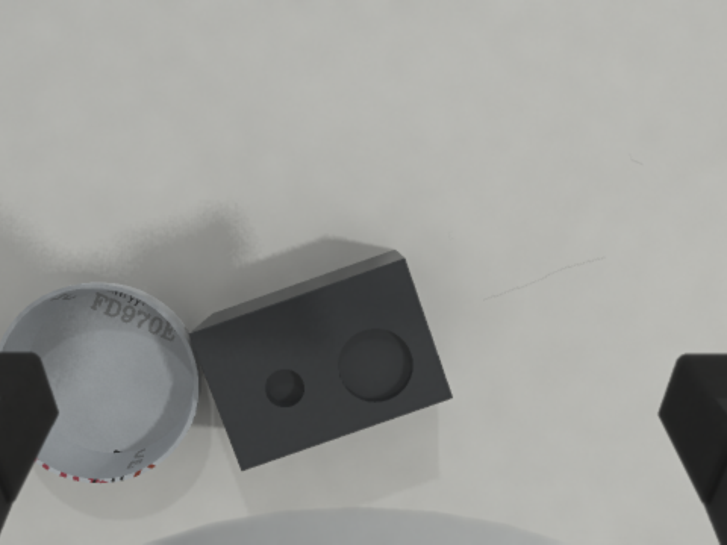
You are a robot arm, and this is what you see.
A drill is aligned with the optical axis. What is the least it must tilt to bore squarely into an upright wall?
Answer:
84°.
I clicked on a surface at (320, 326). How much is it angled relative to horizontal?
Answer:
0°.
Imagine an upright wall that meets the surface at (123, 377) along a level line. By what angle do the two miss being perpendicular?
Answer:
0°.
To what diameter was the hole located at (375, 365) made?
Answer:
1 in.
